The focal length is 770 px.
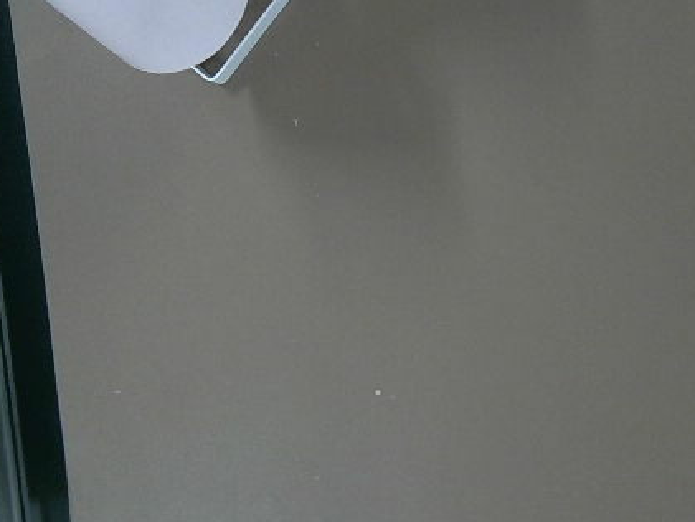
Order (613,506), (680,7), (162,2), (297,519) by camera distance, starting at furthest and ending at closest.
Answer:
(297,519)
(613,506)
(680,7)
(162,2)

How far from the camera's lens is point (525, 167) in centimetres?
39.2

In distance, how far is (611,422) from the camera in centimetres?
39.4

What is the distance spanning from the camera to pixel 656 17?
14.64 inches

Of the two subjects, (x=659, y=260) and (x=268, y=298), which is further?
(x=268, y=298)

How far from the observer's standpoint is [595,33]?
37.9 cm

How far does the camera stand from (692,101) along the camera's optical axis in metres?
0.372

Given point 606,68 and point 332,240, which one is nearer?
point 606,68

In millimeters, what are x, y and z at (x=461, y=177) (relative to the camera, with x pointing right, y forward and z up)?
(60, 400, 44)

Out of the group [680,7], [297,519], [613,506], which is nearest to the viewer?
[680,7]

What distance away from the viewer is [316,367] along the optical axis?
0.427 metres

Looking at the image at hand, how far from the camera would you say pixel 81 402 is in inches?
18.07

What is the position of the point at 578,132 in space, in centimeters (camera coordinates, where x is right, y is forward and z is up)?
(11.8, 38.5, 6.5)

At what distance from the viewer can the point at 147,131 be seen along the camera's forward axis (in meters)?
0.436

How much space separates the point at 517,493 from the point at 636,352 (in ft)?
0.316

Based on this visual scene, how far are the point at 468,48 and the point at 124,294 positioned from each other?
237 mm

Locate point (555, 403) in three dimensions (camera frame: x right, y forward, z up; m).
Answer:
(0.108, 0.400, -0.074)

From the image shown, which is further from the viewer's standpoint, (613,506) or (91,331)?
(91,331)

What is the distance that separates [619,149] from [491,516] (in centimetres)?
20.3

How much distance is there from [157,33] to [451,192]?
17.1 cm

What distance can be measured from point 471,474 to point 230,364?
145mm

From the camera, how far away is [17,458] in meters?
1.293

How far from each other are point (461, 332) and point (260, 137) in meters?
0.152
